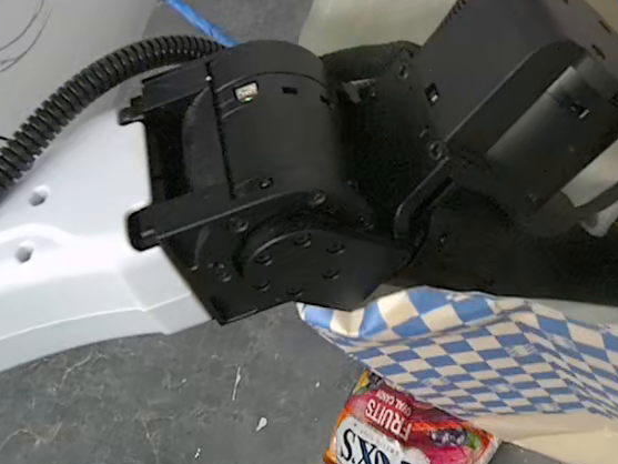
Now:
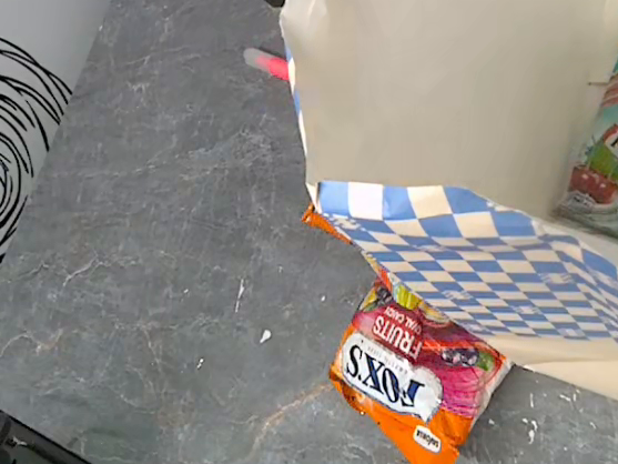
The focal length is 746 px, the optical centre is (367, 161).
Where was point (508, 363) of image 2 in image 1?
[495, 441]
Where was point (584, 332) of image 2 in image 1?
[558, 405]
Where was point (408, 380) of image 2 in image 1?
[400, 461]
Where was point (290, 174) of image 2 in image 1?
hidden
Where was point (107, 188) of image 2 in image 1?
hidden
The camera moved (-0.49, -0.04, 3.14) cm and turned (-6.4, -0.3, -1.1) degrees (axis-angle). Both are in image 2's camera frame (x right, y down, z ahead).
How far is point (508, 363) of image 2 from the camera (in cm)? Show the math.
In image 1: (495, 441)
Lens distortion: small, but non-square pixels can throw off triangulation
Estimated depth ≈ 45.3 cm
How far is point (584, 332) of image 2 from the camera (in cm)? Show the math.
In image 1: (558, 405)
Lens distortion: small, but non-square pixels can throw off triangulation
Estimated depth ≈ 33.7 cm
